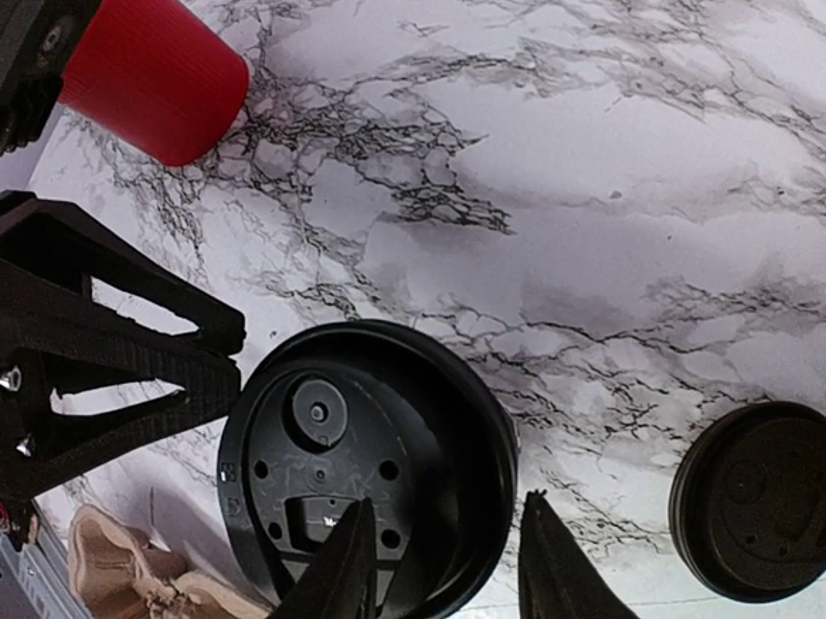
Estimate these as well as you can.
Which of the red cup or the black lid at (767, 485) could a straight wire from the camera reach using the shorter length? the black lid
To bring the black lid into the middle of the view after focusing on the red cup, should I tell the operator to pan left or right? right
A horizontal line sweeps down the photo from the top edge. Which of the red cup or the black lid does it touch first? the red cup
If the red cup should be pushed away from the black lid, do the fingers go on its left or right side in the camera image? right
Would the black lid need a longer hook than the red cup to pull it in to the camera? no
